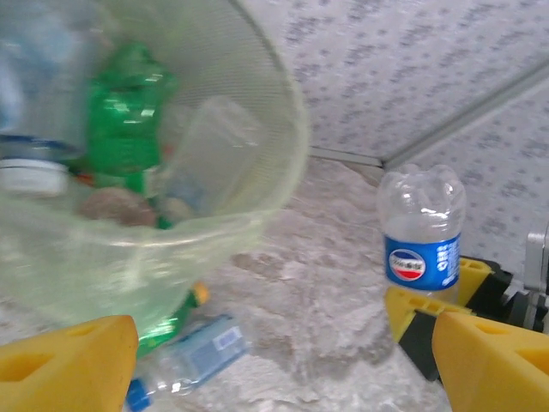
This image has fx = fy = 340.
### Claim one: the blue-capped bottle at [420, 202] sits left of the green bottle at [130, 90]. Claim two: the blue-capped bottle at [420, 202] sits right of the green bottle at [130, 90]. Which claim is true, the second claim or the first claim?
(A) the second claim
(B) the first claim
A

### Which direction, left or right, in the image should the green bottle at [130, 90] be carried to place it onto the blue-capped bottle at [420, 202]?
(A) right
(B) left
A

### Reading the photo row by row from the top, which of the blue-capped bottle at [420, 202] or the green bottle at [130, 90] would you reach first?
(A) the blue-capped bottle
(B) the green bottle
B

